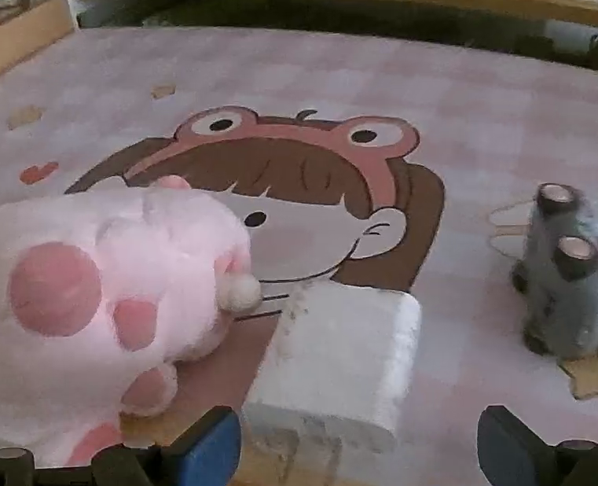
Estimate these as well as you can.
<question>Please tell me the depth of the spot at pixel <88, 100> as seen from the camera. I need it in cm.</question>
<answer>40.6 cm</answer>
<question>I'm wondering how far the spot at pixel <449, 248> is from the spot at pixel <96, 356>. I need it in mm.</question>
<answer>148 mm</answer>
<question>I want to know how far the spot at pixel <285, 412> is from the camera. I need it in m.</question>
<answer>0.155 m</answer>
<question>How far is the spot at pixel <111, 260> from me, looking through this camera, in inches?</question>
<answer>5.7 in</answer>
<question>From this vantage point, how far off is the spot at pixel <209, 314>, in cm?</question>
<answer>17.9 cm</answer>
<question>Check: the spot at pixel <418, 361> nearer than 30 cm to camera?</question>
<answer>yes</answer>
